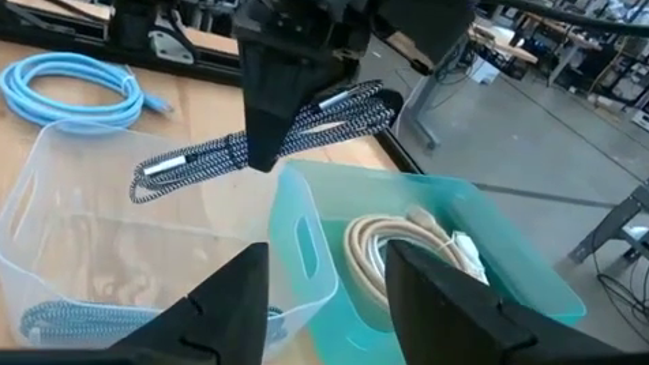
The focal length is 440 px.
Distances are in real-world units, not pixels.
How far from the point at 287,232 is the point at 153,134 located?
0.642 ft

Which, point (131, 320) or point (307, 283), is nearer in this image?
point (131, 320)

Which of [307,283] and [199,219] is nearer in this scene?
[307,283]

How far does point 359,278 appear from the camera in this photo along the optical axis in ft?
1.28

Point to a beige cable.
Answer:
(361, 245)

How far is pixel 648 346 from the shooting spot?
7.523ft

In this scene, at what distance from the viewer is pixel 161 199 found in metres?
0.39

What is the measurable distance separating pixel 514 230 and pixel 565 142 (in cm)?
473.4

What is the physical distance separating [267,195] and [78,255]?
0.657 feet

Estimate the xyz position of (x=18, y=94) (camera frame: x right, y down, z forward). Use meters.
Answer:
(-0.289, -0.083, 0.387)

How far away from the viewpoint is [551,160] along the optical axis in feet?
13.16

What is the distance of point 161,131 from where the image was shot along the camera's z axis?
1.545ft

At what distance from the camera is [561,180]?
3.69 meters

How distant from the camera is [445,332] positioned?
0.08 meters

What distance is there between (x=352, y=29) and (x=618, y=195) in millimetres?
4498

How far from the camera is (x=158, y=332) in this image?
6.0 centimetres

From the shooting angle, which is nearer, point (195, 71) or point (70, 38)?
point (70, 38)

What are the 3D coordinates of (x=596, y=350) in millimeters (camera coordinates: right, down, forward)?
(34, 21, 59)
